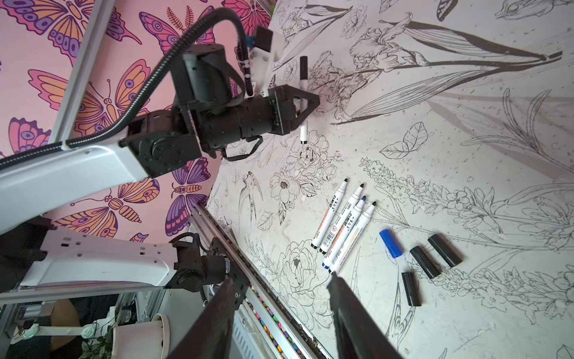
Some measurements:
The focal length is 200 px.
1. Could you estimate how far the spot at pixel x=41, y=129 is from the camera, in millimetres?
~477 mm
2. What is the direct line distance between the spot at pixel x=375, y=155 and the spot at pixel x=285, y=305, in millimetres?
~299 mm
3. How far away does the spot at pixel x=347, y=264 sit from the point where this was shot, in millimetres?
~312 mm
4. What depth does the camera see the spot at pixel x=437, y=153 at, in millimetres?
~265 mm
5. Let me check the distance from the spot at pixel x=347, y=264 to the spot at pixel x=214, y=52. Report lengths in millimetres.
~326 mm
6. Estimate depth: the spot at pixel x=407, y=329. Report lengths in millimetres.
~245 mm
